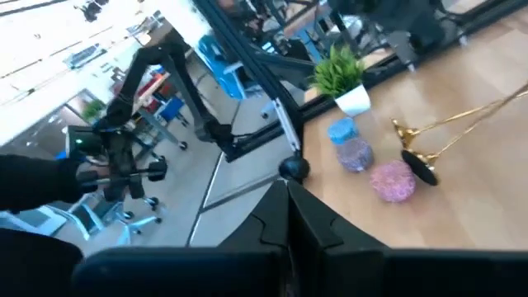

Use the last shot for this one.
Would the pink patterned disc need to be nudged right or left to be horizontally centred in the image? left
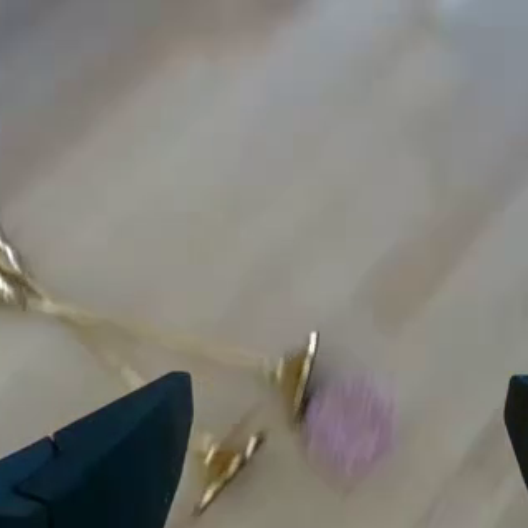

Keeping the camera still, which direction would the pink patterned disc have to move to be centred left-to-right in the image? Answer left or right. left
